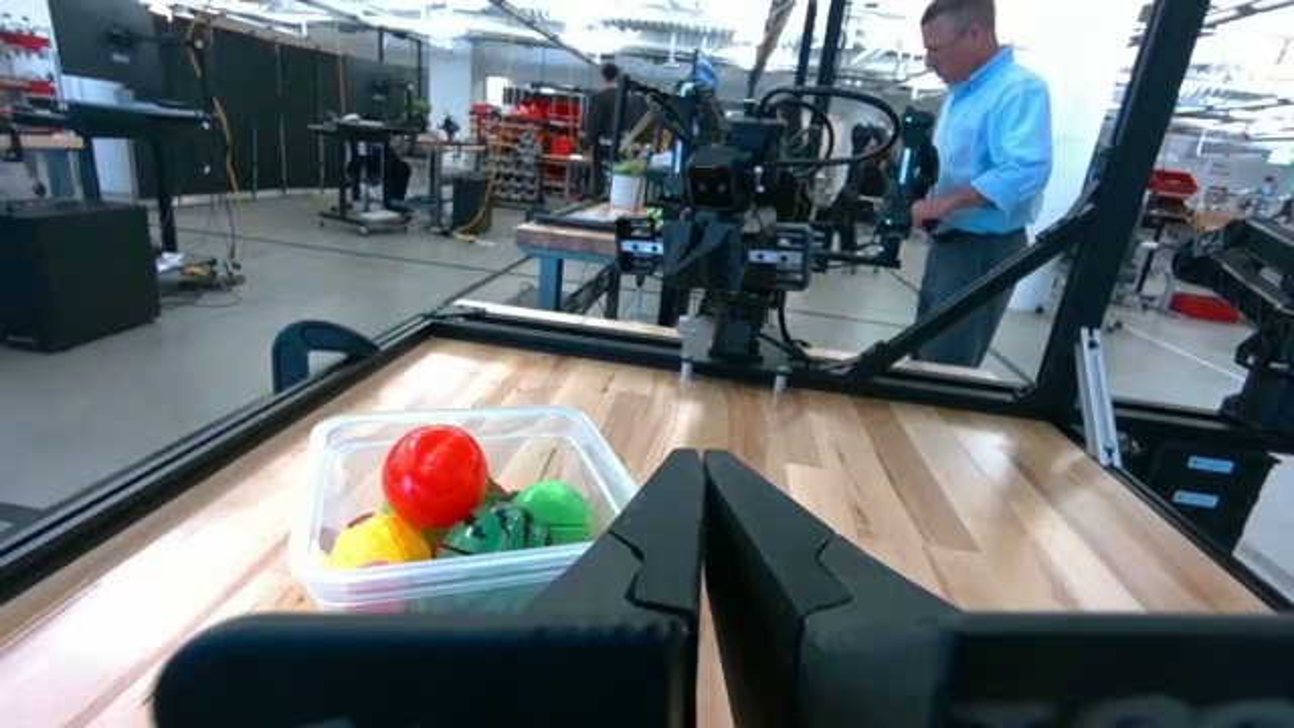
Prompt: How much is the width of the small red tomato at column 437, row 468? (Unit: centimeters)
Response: That'd be about 5.3 centimeters.

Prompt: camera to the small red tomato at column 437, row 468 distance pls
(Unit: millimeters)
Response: I'd estimate 332 millimeters.

